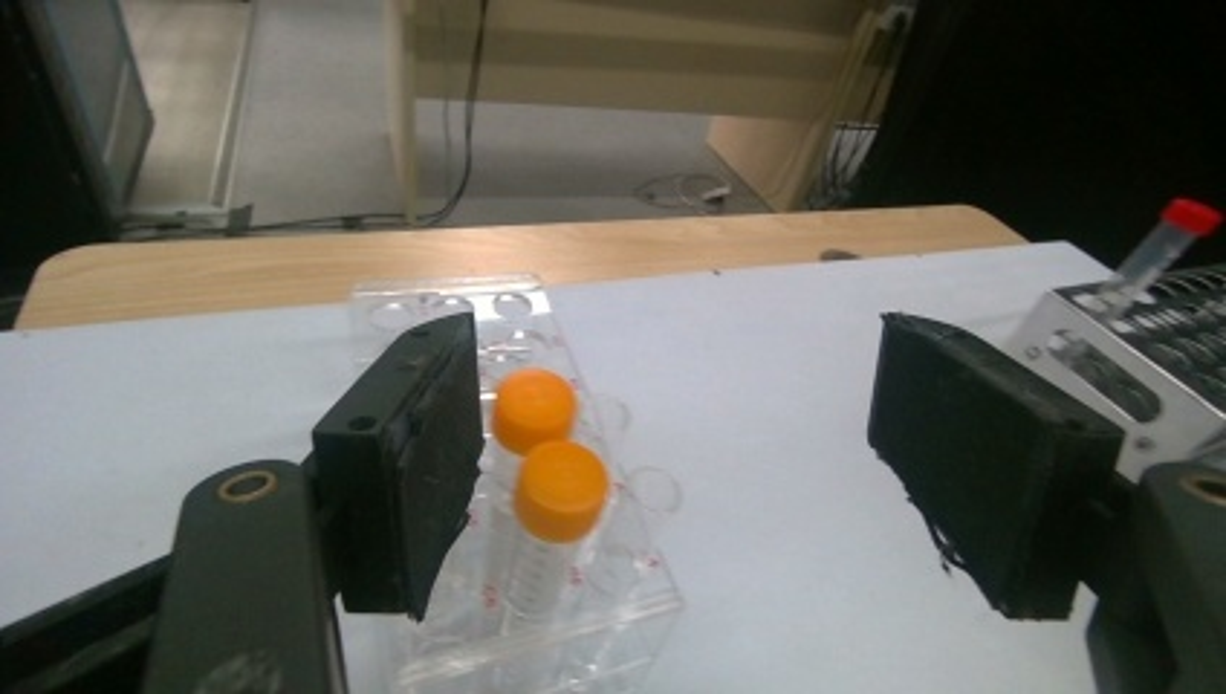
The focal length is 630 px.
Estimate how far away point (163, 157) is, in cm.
162.8
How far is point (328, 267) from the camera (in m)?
0.398
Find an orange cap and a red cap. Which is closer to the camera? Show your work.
Orange cap: at (565, 478), depth ~ 13.8 cm
Red cap: at (1189, 215), depth ~ 32.5 cm
Comparison: 13.8 < 32.5
Answer: orange cap
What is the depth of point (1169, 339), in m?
0.338
